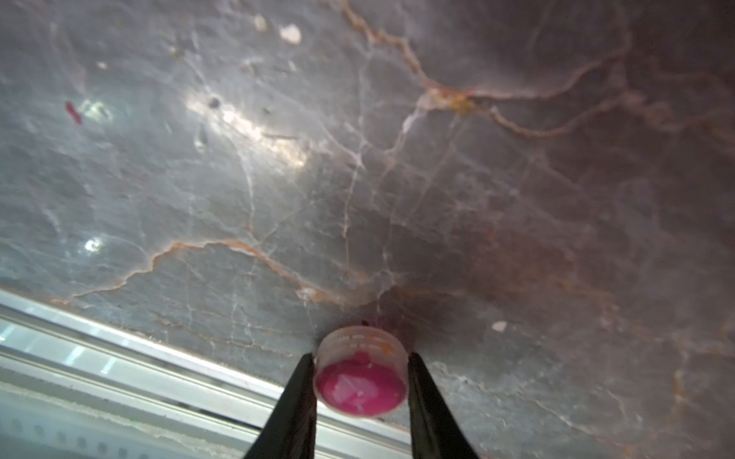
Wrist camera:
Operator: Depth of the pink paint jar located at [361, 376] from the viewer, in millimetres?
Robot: 82 mm.
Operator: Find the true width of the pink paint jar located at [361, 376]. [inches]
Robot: 1.2 in.
